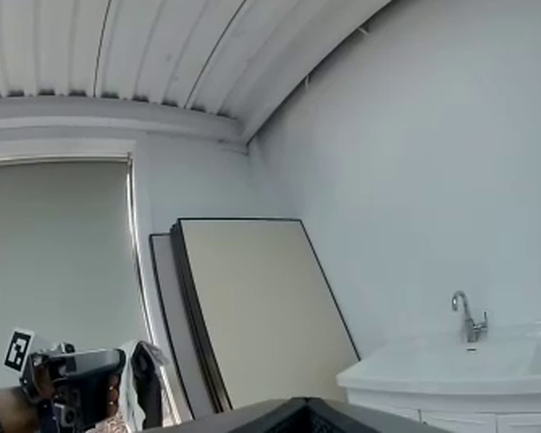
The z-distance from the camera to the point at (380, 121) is 55.6 in.
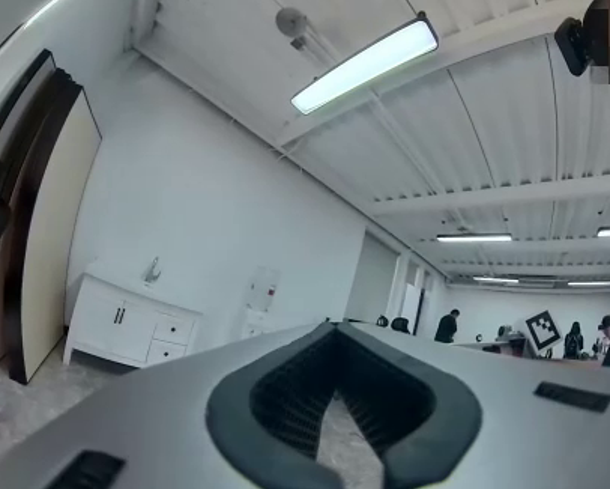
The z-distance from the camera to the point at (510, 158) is 66.6 in.
